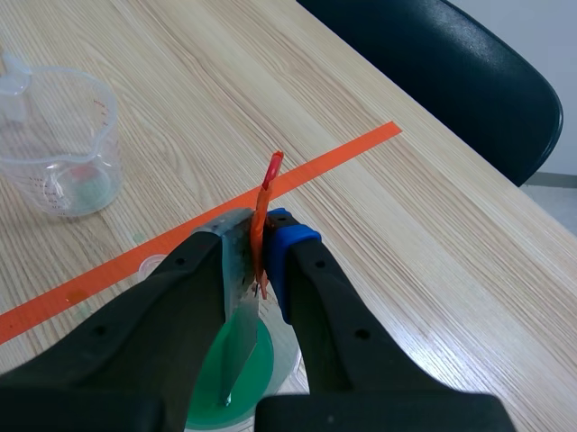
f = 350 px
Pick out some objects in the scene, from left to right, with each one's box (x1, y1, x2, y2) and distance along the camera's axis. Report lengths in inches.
- clear plastic measuring cup: [0, 54, 122, 216], 12.8 in
- orange tape strip: [0, 122, 401, 344], 9.5 in
- black chair: [298, 0, 563, 185], 18.3 in

